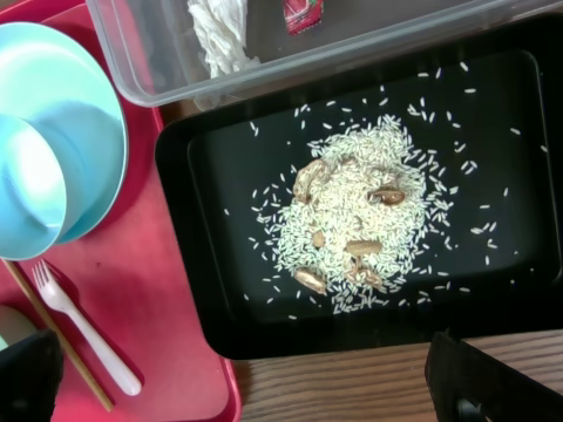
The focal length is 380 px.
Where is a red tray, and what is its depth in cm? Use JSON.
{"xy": [121, 265], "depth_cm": 34.4}
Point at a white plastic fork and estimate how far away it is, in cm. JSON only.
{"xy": [53, 294], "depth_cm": 35.6}
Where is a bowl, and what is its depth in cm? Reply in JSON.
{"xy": [11, 171], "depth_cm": 34.4}
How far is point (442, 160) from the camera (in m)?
0.27
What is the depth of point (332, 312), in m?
0.31
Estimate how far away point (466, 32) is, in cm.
23.3
